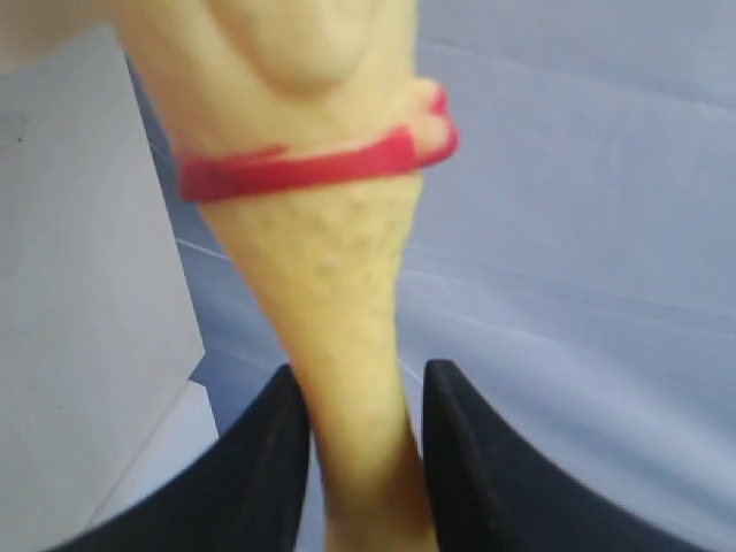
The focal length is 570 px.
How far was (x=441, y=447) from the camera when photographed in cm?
9.7

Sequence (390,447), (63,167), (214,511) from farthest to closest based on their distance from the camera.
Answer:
1. (63,167)
2. (390,447)
3. (214,511)

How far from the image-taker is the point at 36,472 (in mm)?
428

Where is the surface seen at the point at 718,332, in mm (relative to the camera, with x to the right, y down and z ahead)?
(295, 68, 479)

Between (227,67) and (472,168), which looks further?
(472,168)

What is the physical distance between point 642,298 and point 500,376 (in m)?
0.183

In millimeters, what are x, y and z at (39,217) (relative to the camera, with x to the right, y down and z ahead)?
(-204, -21, 357)

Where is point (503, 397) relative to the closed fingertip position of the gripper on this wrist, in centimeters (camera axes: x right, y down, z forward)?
(15.4, 13.1, 51.5)

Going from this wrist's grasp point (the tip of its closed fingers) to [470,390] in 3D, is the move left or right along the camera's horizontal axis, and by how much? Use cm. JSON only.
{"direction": "right", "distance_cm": 1.9}

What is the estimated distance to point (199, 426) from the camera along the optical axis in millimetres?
685

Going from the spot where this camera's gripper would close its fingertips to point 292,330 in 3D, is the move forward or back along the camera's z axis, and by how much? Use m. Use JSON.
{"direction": "back", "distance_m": 0.027}

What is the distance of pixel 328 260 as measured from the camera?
3.36 inches

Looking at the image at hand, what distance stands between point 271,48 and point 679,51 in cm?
37.2

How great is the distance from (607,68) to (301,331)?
0.365 meters

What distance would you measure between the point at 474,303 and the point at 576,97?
231mm

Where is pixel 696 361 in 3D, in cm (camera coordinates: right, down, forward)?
(29.2, 9.7, 50.6)

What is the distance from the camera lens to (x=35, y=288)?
37.1cm

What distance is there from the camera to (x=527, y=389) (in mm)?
611

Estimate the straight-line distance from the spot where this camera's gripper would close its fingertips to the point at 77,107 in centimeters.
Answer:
32.4

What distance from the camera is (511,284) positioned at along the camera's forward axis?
1.746 feet

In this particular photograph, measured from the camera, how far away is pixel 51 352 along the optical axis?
40.5 cm

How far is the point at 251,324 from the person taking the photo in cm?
78.0

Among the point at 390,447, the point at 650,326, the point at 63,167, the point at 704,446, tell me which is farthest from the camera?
the point at 704,446

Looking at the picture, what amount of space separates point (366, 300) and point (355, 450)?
29 millimetres

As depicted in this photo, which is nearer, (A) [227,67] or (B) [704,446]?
(A) [227,67]

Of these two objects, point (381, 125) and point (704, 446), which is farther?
point (704, 446)

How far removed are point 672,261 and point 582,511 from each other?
446 millimetres
